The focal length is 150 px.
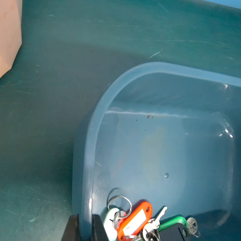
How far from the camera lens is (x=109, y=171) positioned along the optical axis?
175 millimetres

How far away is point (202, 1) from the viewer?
0.321 meters

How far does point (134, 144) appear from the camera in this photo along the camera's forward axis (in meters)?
0.194

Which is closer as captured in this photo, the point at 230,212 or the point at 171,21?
the point at 230,212

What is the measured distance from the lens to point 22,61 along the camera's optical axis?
0.167 metres

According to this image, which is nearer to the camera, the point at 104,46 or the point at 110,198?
the point at 110,198

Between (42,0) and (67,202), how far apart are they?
0.810ft

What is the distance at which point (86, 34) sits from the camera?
212mm

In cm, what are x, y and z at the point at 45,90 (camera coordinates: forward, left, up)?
(17.1, 9.2, 3.5)

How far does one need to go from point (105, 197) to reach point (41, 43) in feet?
0.634

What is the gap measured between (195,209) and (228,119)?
0.123 m

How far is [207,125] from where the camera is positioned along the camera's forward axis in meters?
0.244

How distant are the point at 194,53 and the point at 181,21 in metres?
0.057

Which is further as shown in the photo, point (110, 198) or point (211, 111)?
point (211, 111)

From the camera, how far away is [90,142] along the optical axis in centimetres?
8.3

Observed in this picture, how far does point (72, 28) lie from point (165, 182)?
0.227 metres

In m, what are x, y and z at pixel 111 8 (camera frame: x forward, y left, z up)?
(0.238, 0.016, 0.157)

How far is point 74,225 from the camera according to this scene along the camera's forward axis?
2.95 inches

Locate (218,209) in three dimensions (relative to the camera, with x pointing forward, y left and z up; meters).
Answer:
(0.233, -0.126, -0.112)

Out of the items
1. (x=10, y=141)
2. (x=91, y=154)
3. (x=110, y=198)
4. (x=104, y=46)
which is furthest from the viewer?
(x=104, y=46)

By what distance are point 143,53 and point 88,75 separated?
9.2cm

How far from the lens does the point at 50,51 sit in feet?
0.607

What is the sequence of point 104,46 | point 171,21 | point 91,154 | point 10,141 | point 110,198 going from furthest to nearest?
point 171,21, point 104,46, point 110,198, point 10,141, point 91,154
